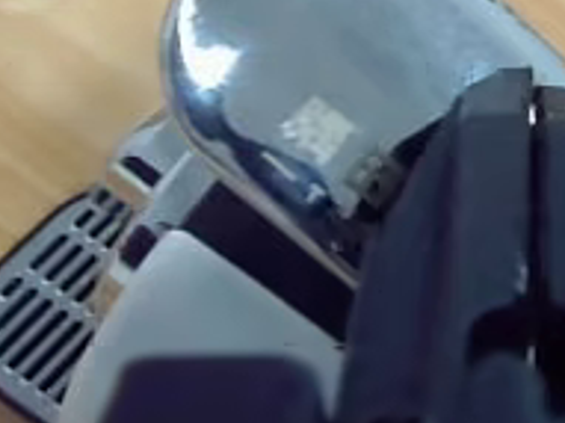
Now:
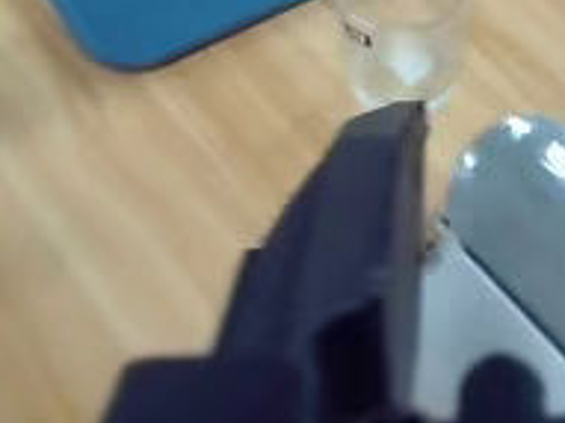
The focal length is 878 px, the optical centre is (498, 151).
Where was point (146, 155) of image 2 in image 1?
out of view
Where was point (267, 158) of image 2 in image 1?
out of view
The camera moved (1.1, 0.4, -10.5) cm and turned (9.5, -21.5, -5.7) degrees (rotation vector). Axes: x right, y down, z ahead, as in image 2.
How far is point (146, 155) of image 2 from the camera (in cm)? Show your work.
In image 1: out of view, so can't triangulate
Depth by eye ≈ 47.2 cm
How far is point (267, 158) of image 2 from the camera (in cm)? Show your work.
In image 1: out of view, so can't triangulate
Depth by eye ≈ 47.8 cm
